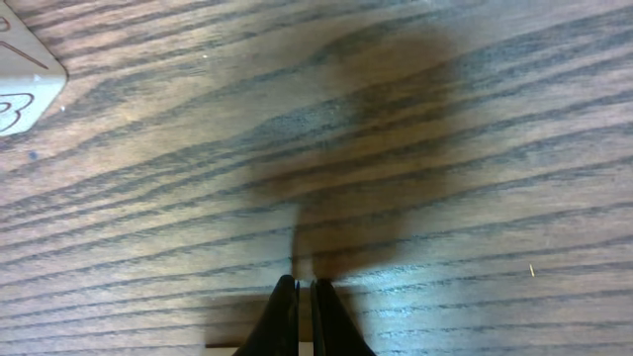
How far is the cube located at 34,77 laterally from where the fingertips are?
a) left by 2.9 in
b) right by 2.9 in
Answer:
a
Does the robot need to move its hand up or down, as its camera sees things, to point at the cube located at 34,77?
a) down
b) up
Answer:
b
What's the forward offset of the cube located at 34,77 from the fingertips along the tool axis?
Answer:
0.6 in
